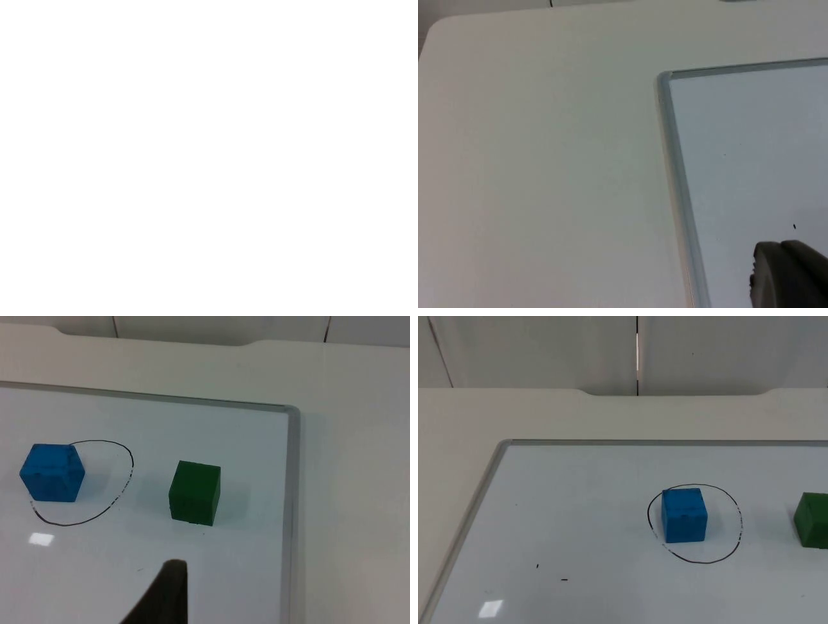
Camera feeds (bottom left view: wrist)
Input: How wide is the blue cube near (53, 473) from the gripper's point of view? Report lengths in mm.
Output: ~76 mm
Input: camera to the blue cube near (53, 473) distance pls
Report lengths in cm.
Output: ~42.9 cm
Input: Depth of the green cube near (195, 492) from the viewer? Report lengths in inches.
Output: ~15.9 in
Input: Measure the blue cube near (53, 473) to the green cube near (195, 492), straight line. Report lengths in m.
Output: ~0.159 m
